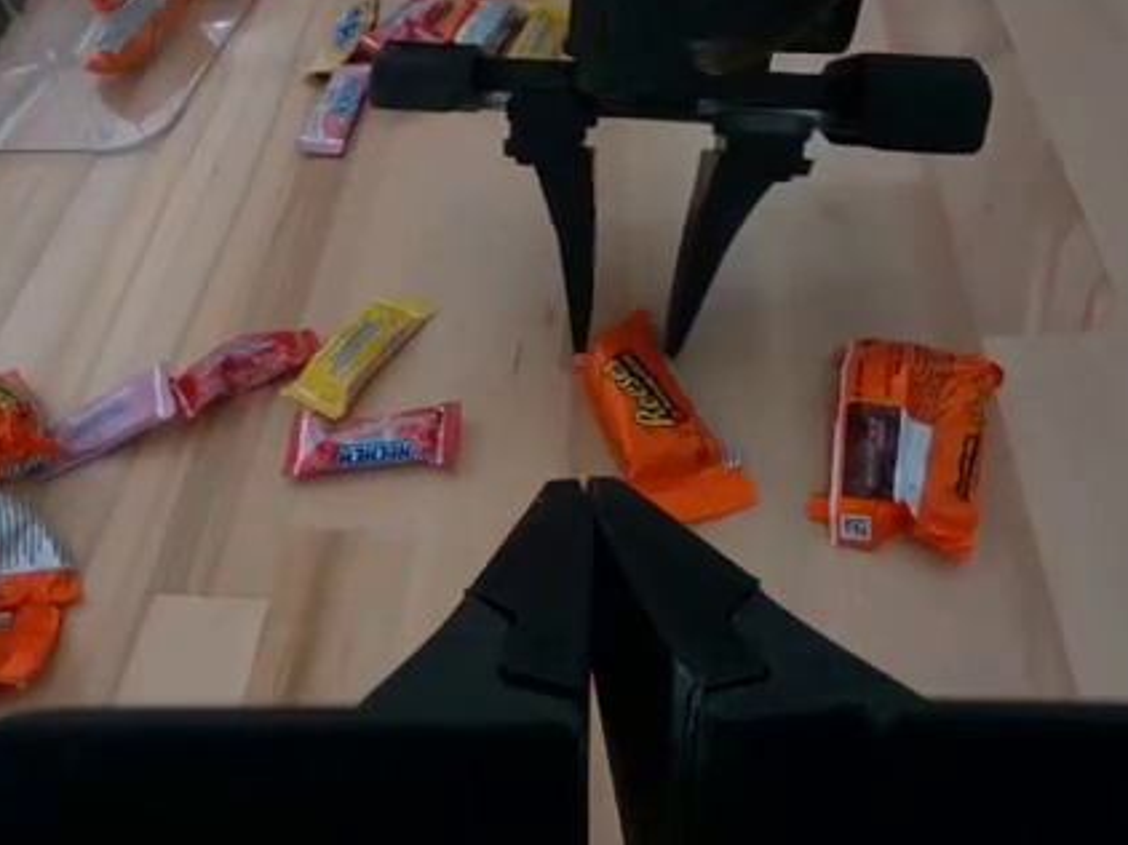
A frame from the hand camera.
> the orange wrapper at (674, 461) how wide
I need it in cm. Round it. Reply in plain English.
Around 3 centimetres across.
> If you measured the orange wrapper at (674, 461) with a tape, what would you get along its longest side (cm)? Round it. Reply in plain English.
It measures roughly 7 centimetres.
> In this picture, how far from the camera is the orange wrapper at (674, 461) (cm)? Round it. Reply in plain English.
It's about 27 centimetres away.
